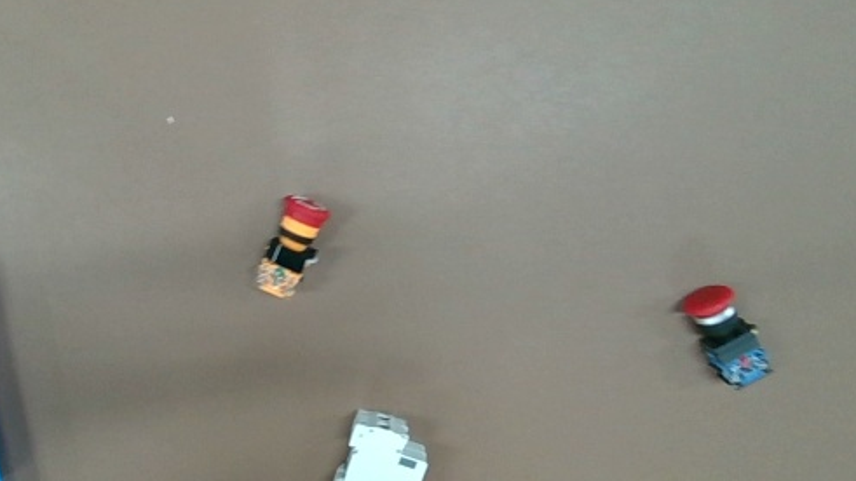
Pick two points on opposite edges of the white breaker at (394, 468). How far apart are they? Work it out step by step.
Real span: about 6.3 cm
Opposite edges: (348, 457), (423, 476)
Span in pixels = sqrt((423 - 348)^2 + (476 - 457)^2) = 77 px
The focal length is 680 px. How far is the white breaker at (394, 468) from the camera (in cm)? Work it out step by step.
Distance from the camera = focal length * real span / span in pixels = 680 * 6.3 / 77 = 55.6 cm
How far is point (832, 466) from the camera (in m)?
0.567
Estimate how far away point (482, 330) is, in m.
0.561
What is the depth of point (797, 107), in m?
0.512
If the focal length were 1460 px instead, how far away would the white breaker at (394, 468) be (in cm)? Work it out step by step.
Distance from the camera = focal length * real span / span in pixels = 1460 * 6.3 / 77 = 119.5 cm
